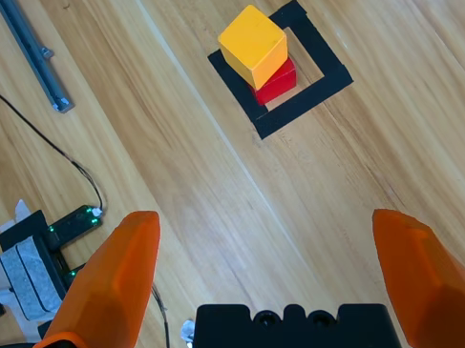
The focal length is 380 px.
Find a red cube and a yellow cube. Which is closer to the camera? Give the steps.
Red cube: pixel (283, 80), depth: about 33.1 cm
Yellow cube: pixel (253, 42), depth: about 28.3 cm
Depths: 28.3 < 33.1
Closer to the camera: yellow cube
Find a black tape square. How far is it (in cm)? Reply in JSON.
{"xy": [291, 17], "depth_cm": 36.4}
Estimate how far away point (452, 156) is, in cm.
33.5
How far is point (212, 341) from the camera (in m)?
0.074
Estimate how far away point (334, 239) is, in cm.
34.4
